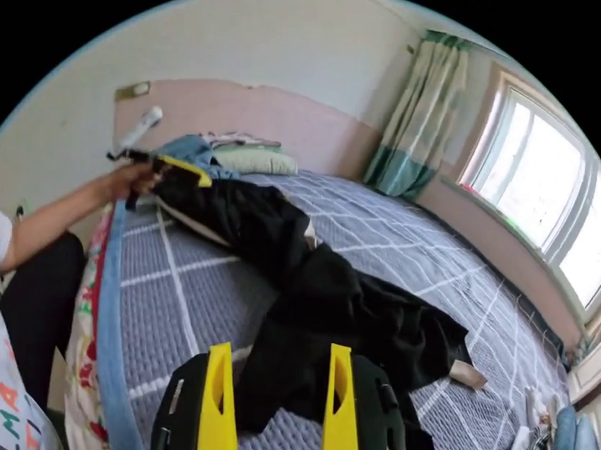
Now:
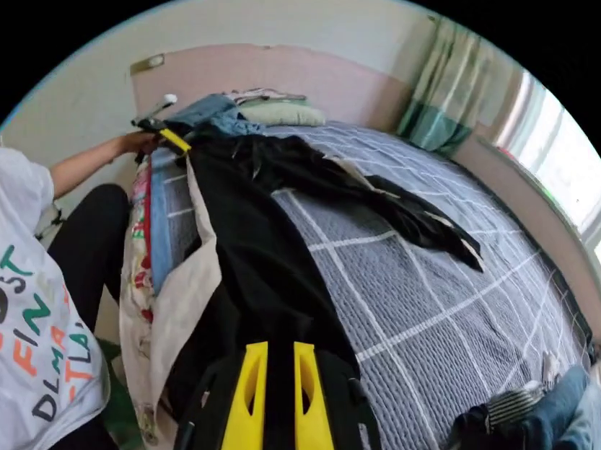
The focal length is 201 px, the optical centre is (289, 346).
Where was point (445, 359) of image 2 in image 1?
[444, 442]
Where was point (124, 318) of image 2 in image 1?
[73, 423]
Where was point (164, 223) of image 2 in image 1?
[117, 293]
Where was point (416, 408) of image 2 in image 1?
out of view
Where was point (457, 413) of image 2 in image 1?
out of view
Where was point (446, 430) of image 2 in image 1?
out of view
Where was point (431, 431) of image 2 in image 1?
out of view
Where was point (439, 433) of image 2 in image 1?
out of view
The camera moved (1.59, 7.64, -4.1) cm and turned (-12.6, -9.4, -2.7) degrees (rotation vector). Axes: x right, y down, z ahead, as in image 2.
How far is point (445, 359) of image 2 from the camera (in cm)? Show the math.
In image 1: (444, 442)
Lens distortion: too large to triangulate
Estimated depth ≈ 23.3 cm
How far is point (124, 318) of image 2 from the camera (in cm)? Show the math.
In image 1: (73, 423)
Lens distortion: too large to triangulate
Estimated depth ≈ 22.0 cm
